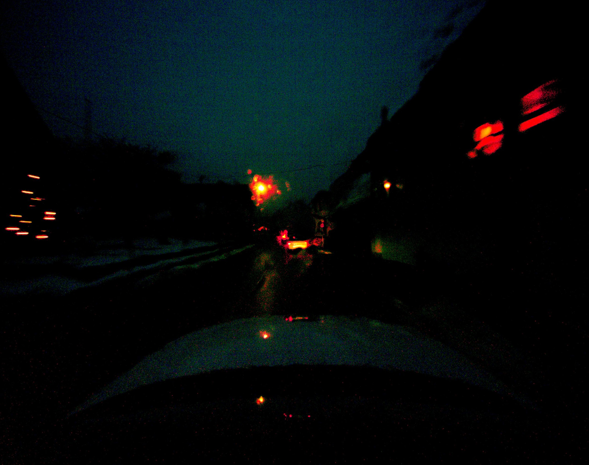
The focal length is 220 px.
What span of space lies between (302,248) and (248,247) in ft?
26.0

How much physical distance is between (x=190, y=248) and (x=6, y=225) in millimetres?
8604

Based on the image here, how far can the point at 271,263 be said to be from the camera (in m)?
10.8

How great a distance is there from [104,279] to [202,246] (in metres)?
8.54

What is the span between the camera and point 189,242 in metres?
21.2

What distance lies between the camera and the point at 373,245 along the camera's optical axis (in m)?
14.2

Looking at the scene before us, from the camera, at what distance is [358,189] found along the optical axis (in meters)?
20.9

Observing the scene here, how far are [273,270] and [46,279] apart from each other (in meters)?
6.94

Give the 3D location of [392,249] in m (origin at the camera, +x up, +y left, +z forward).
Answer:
(-1.00, -5.26, 12.31)

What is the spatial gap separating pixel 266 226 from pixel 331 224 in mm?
52088

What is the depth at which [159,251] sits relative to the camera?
12.2 metres

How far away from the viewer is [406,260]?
1087cm

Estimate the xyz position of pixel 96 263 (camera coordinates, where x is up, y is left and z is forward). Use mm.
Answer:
(-1068, 6820, 7421)

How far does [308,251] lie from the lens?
17410mm

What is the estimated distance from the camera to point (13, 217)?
32.1 feet

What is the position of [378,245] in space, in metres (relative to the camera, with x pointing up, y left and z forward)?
(-0.86, -5.00, 13.84)

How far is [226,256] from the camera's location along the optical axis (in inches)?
570
